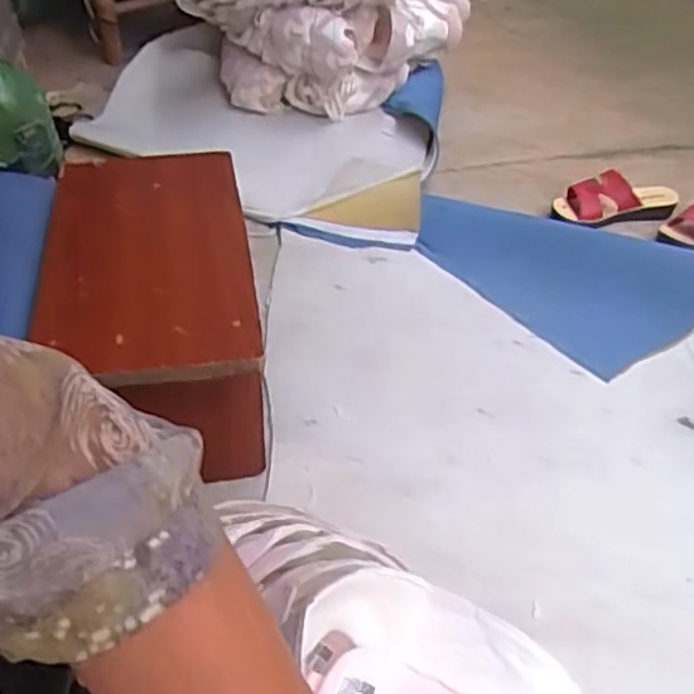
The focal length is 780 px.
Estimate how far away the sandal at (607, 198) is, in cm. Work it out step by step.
Opposite edges: (550, 207), (677, 195)
Actual size ≈ 22.7 cm
Size in the image = √((677 - 550)² + (207 - 195)²) = 128 px
Depth = focal length × actual size / size in the image = 780 × 22.7 / 128 = 138.3 cm
